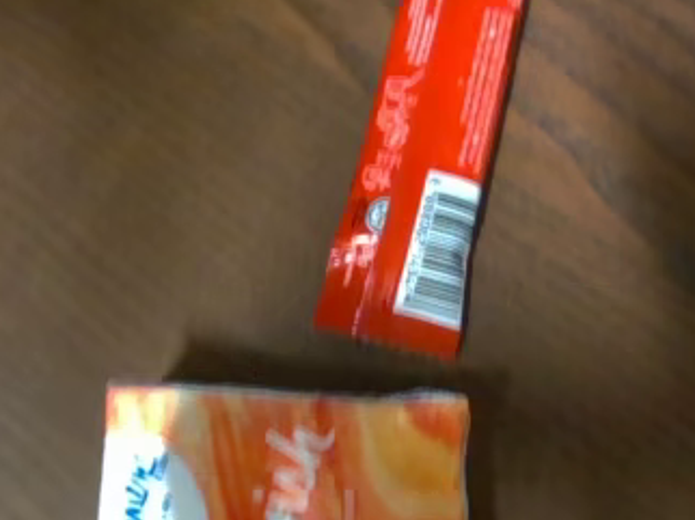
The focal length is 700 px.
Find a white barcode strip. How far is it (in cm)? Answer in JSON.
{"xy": [443, 240], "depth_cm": 15.8}
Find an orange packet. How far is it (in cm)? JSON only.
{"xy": [283, 516], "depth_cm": 13.0}
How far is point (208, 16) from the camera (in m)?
0.18
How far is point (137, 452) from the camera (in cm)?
13.7
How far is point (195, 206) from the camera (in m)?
0.18
